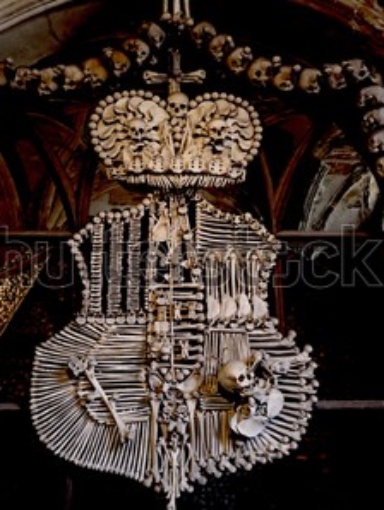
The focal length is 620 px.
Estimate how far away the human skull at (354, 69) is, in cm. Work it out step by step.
Edges: (346, 60), (365, 82)
True span ≈ 13.6 cm
Span in the image = sqrt((365 - 346)^2 + (82 - 60)^2) = 29 px
Distance from the camera = focal length * true span / span in the image = 620 * 13.6 / 29 = 290.8 cm
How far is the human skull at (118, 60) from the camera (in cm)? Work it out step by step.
Edges: (107, 46), (125, 74)
True span ≈ 15.8 cm
Span in the image = sqrt((125 - 107)^2 + (74 - 46)^2) = 33 px
Distance from the camera = focal length * true span / span in the image = 620 * 15.8 / 33 = 296.8 cm
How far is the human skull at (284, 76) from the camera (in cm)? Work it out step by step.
Edges: (272, 79), (297, 80)
True span ≈ 12.3 cm
Span in the image = sqrt((297 - 272)^2 + (80 - 79)^2) = 25 px
Distance from the camera = focal length * true span / span in the image = 620 * 12.3 / 25 = 305.0 cm
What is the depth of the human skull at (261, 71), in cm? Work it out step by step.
Edges: (260, 56), (260, 85)
True span ≈ 13.9 cm
Span in the image = 85 - 56 = 29 px
Distance from the camera = focal length * true span / span in the image = 620 * 13.9 / 29 = 297.2 cm
